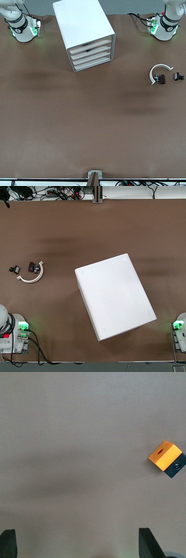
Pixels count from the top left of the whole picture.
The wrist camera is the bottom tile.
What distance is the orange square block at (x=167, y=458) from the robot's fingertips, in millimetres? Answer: 445 millimetres away.
